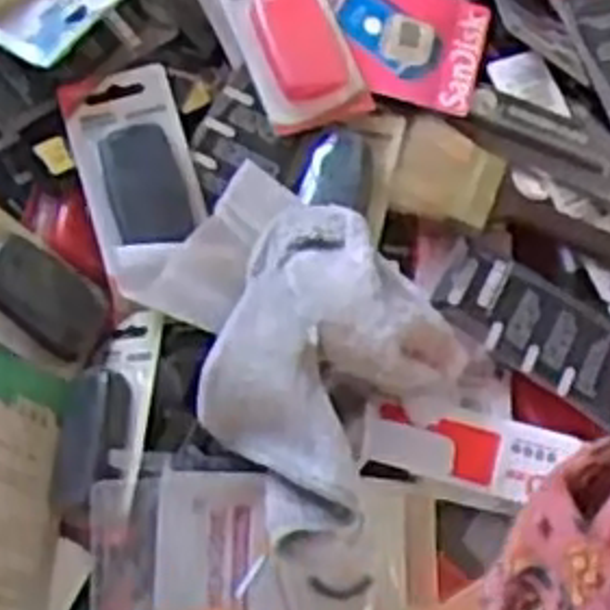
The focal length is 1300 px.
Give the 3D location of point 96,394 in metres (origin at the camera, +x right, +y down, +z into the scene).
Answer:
(-0.097, 0.042, 0.604)

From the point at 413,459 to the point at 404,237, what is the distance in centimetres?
14.1

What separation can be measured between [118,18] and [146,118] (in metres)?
0.060

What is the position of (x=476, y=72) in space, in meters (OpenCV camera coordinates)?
(0.091, -0.123, 0.692)

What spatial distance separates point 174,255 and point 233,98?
0.105 meters

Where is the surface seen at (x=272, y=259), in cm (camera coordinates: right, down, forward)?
(-1.5, -2.1, 58.9)

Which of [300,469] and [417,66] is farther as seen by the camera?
[417,66]

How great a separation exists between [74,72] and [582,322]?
289 mm

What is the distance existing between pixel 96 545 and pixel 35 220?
0.557 ft

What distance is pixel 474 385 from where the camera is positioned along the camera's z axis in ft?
2.156

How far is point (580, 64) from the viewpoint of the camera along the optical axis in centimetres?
71.5

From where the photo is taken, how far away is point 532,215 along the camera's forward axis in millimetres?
686

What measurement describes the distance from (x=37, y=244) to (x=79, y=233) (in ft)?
0.089

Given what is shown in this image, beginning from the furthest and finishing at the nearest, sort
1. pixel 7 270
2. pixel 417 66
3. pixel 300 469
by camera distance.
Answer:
pixel 417 66, pixel 7 270, pixel 300 469

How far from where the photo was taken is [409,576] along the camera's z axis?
2.019ft

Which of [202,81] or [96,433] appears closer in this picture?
[96,433]

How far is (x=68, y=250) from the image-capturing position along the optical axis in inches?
25.49

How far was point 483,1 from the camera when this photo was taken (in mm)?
717

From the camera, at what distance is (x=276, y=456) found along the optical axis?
0.560m

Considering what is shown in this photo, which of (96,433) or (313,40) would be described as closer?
(96,433)

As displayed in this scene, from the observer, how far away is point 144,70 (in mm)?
657

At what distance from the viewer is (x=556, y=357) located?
0.653 meters

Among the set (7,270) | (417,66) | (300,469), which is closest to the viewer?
(300,469)
